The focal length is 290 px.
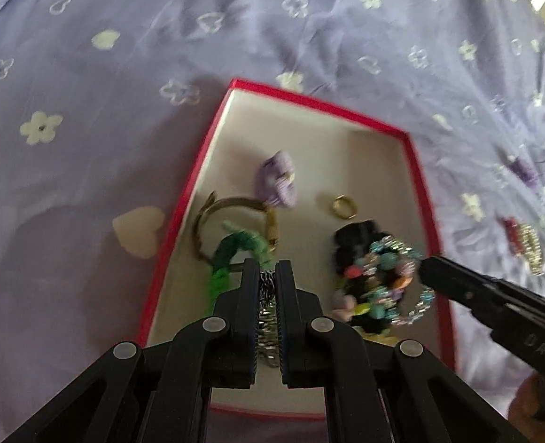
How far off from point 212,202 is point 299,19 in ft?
1.11

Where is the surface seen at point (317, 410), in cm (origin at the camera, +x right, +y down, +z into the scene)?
(2.9, 12.1, 15.5)

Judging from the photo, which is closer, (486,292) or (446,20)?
(486,292)

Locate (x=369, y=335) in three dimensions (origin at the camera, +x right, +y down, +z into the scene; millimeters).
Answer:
(66, 79, 181)

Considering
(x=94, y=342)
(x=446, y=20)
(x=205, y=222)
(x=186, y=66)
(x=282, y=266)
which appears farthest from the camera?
(x=446, y=20)

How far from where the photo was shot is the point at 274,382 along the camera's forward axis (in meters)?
0.16

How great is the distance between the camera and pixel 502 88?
436 mm

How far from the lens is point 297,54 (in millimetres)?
349

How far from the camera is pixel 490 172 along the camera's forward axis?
362 mm

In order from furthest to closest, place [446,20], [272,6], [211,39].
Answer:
[446,20]
[272,6]
[211,39]

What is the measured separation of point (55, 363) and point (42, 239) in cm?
8.6

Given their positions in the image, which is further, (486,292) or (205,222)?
(205,222)

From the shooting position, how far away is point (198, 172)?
0.21m

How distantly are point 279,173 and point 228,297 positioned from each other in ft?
0.52

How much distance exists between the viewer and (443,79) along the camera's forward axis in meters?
0.44

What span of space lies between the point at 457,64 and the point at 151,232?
0.61m

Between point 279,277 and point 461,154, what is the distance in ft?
1.27

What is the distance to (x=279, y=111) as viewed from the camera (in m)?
0.29

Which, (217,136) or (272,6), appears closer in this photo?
(217,136)

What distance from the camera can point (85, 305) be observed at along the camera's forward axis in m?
0.15

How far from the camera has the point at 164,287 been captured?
174mm

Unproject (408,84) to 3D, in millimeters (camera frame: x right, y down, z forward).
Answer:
(222, -214, 391)

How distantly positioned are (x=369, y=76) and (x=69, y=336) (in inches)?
17.60
